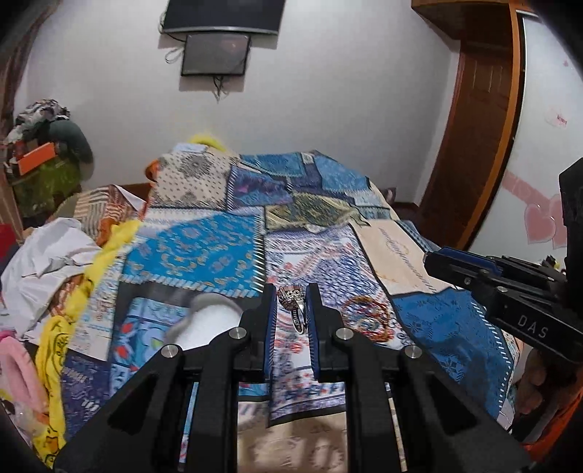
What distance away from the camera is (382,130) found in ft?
5.265

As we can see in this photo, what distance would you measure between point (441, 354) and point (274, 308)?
0.199 meters

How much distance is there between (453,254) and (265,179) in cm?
63.6

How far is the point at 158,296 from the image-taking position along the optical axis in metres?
0.249

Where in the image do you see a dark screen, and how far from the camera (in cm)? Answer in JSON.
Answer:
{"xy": [216, 54], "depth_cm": 93.1}

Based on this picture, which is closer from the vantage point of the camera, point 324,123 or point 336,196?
point 336,196

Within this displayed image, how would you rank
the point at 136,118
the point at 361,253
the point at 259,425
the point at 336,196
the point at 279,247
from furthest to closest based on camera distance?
the point at 136,118 → the point at 336,196 → the point at 279,247 → the point at 361,253 → the point at 259,425

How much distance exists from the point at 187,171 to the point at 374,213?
0.577 m

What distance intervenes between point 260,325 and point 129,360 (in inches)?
8.76

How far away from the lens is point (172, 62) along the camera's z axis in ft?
3.013

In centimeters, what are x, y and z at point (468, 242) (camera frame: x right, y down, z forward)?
(106.7, 5.0, 105.3)

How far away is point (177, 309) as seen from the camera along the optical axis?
0.812 feet

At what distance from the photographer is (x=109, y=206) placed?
2.316 ft

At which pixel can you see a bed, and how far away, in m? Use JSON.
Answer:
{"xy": [456, 328], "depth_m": 0.202}

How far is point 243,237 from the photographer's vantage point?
0.400 metres

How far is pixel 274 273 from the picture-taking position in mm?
335

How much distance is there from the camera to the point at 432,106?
1549 millimetres

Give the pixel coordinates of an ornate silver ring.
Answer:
(292, 302)

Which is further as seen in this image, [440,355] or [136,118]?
[136,118]

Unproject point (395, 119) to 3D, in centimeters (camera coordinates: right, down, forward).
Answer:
(87.3, -97.3, 156.1)
